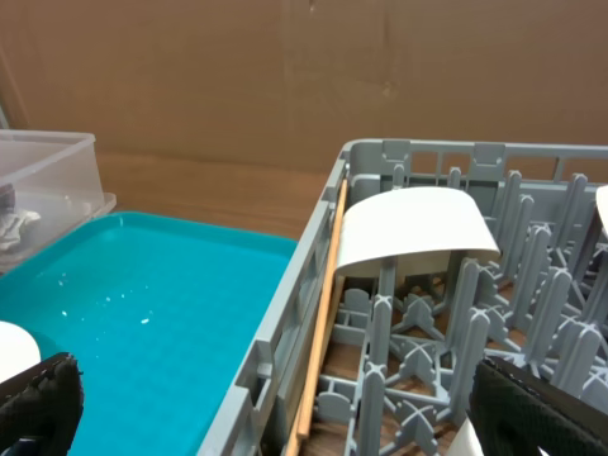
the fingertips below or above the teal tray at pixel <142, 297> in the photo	Below
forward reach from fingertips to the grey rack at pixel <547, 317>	6 inches
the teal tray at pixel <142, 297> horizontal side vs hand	Left
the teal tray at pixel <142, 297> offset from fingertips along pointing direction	10 inches
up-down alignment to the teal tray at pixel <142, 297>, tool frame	6 inches down
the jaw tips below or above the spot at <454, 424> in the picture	Above
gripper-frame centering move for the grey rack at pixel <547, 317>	7 inches to the right and 4 inches down
